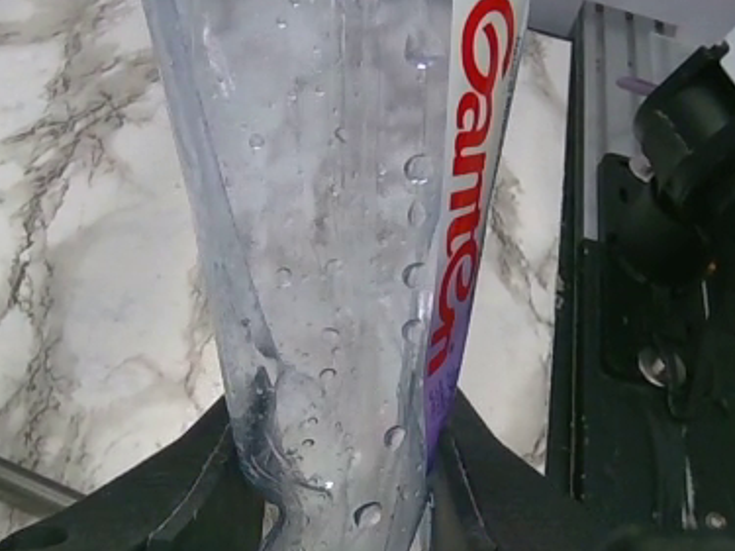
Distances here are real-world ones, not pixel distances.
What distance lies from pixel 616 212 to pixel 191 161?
1.599ft

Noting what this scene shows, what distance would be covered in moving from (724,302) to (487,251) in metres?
0.165

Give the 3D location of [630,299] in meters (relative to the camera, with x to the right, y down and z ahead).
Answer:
(0.171, 0.015, 0.496)

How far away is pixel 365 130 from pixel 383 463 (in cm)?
4.6

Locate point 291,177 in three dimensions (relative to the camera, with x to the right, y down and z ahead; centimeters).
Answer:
(-0.9, -1.2, 9.2)

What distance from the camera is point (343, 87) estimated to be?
88 millimetres

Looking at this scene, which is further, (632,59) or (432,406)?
(632,59)

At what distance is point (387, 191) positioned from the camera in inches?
3.65

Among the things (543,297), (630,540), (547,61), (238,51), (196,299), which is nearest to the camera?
(630,540)

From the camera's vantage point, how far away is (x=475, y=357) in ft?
1.486

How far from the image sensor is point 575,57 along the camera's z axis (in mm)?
692

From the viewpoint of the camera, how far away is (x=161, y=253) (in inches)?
18.00

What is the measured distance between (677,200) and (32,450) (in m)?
0.362

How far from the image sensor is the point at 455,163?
9.3 centimetres

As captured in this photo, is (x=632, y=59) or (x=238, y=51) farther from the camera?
(x=632, y=59)

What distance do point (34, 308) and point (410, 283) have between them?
1.218ft

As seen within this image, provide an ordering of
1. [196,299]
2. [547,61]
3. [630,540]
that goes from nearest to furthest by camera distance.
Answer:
1. [630,540]
2. [196,299]
3. [547,61]

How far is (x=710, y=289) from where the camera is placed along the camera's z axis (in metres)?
0.515

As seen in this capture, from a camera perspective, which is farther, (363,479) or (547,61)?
(547,61)

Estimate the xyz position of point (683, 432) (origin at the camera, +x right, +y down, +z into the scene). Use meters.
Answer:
(0.186, 0.092, 0.445)

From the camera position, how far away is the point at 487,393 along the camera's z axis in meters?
0.439

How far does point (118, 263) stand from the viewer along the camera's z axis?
446mm
